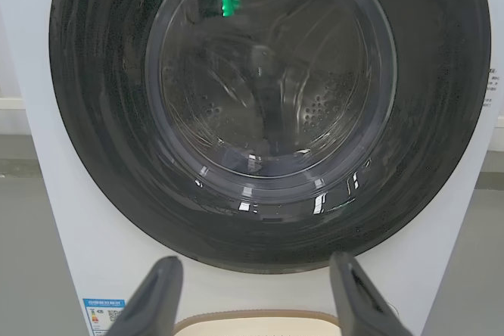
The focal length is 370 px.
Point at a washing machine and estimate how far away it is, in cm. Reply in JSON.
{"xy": [262, 74], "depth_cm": 45.4}
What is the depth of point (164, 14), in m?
0.39
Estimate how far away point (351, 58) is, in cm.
43.3
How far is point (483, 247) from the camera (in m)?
0.96
